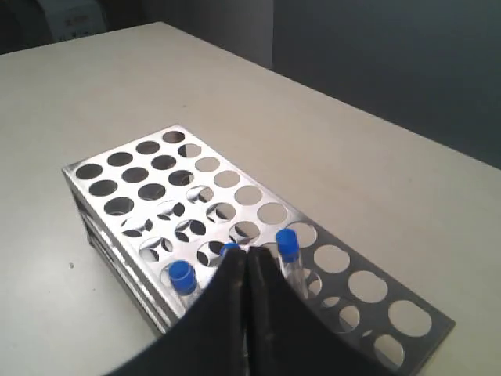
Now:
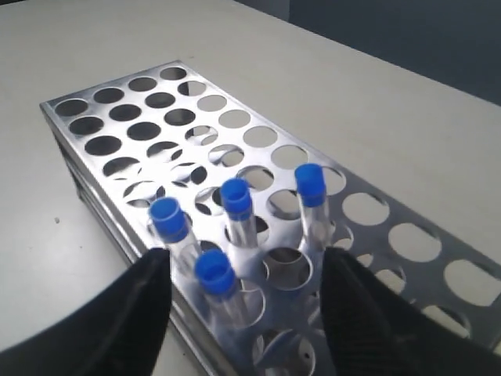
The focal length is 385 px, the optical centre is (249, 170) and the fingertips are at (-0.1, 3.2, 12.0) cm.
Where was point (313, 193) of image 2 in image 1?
[290, 253]
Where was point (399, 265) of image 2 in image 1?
[355, 305]
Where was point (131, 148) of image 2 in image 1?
[142, 208]
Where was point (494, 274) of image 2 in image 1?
[427, 311]
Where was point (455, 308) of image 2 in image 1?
[394, 338]
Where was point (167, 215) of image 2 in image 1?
[182, 276]
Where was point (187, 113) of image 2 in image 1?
[187, 174]
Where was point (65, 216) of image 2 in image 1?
[77, 261]
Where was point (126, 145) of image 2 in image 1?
[138, 205]
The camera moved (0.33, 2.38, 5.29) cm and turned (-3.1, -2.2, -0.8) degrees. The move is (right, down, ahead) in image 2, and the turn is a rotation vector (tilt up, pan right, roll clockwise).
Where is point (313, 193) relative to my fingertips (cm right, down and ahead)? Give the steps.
Match in image 1: (290, 253)
Lens distortion: small
Without the rotation = (290, 253) rotated by (3.1, 2.2, 0.8) degrees = (304, 232)
Parallax in y = 232 − 193 = 39 px
Pixels from centre = 232 − 170 = 62 px
Depth = (focal length × move down − pixels from centre × move ahead) ÷ parallax = (385 × 2.38 − 62 × 5.29) ÷ 39 = (916.3 − 327.98) ÷ 39 = 588.32 ÷ 39 = 15.1 cm
Right of the camera = (x − centre x) × depth ÷ focal length = (313 − 249) × 15.1 ÷ 385 = 2.5 cm
Down from the camera = (y − centre y) × depth ÷ focal length = (193 − 170) × 15.1 ÷ 385 = 0.9 cm
From the fingertips = (right, down, depth) − fingertips = (2.5, 0.9, 15.1) − (-0.1, 3.2, 12.0) = (2.6, -2.3, 3.1) cm
Between the fingers? no
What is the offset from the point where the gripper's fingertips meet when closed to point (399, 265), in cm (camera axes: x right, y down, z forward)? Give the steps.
Match in image 1: (355, 305)
Lens distortion: small
Without the rotation = (355, 305) rotated by (3.1, 2.2, 0.8) degrees = (367, 285)
Parallax in x = 367 − 399 = -32 px
Pixels from centre = 367 − 249 = 118 px
Depth = (focal length × move right − pixels from centre × move ahead) ÷ parallax = (385 × 0.33 − 118 × 5.29) ÷ (-32) = (127.05 − 624.22) ÷ (-32) = -497.17 ÷ (-32) = 15.5 cm
Right of the camera = (x − centre x) × depth ÷ focal length = (399 − 249) × 15.5 ÷ 385 = 6.0 cm
Down from the camera = (y − centre y) × depth ÷ focal length = (265 − 170) × 15.5 ÷ 385 = 3.8 cm
From the fingertips = (right, down, depth) − fingertips = (6.0, 3.8, 15.5) − (-0.1, 3.2, 12.0) = (6.1, 0.6, 3.5) cm
Between the fingers? no
